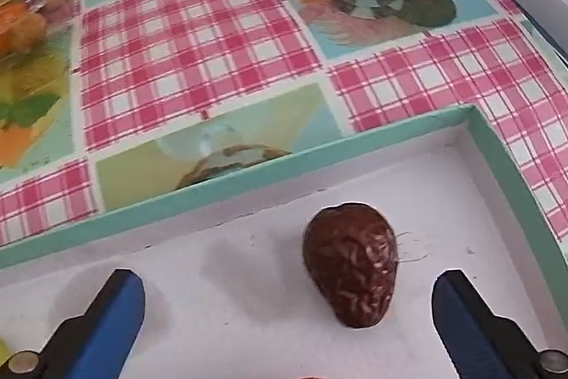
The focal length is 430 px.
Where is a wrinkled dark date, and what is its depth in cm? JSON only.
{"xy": [352, 265], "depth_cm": 13.9}
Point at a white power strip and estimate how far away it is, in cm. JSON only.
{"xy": [560, 0], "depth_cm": 20.4}
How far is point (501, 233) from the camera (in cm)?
16.4
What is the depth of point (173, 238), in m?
0.173
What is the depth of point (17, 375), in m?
0.061
